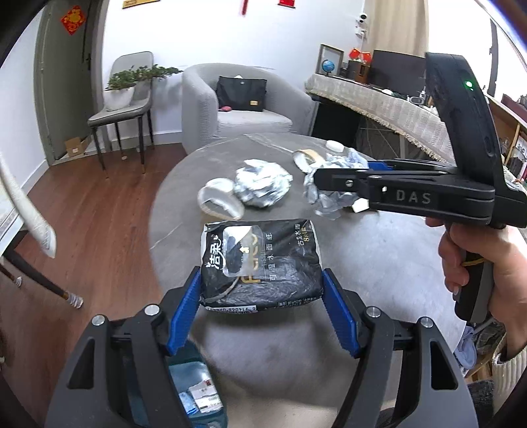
- Dragging both straight at the camera, does the grey armchair at [290, 109] reach it before the black packet at [279, 250]?
1) no 2) yes
- 1)
- After the wrist spins the camera 360 degrees about its viewing axis, where does the pale cloth at [423, 128] appear, left or right?
1) left 2) right
- 2)
